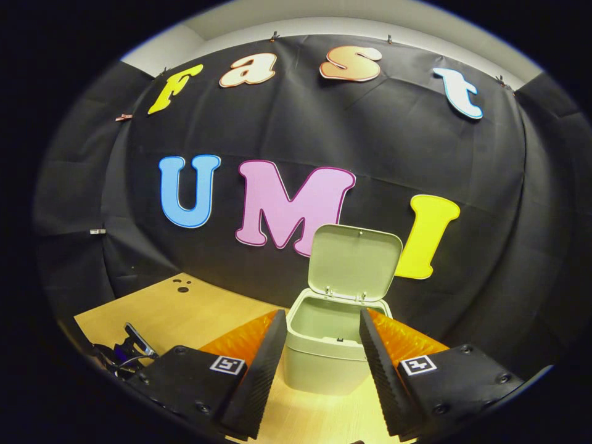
> What distance separates the spot at <453, 323> from the camera?
1. 18.8 in
2. 9.9 in
3. 35.9 in
4. 68.4 in
1. 18.8 in
> the spot at <443, 117> vs the spot at <229, 258>, which is further away
1. the spot at <443, 117>
2. the spot at <229, 258>
2. the spot at <229, 258>
> Estimate the distance between the camera and the spot at <460, 195>.
1. 73.3 in
2. 34.2 in
3. 16.0 in
3. 16.0 in
